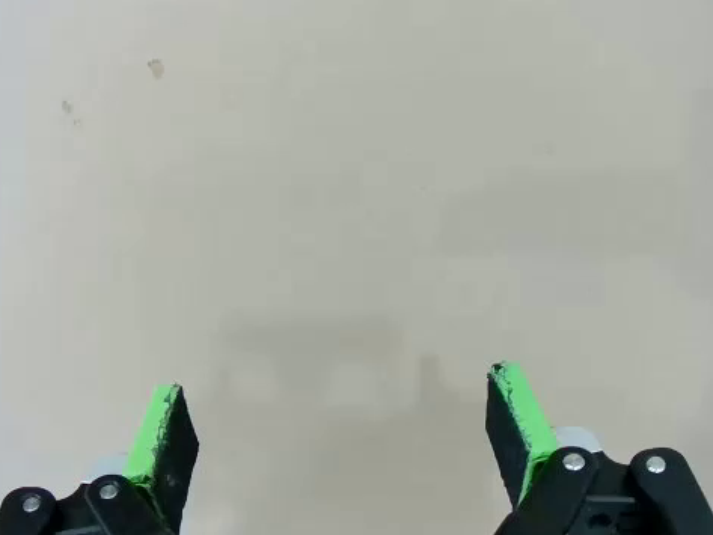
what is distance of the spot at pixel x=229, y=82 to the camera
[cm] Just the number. 26.2
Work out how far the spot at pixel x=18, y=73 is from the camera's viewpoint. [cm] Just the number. 27.9
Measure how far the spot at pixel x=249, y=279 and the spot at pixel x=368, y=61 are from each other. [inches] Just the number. 4.8
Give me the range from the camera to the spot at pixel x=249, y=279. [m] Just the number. 0.254
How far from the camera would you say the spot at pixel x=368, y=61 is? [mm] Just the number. 255
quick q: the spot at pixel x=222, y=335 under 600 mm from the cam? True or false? True.
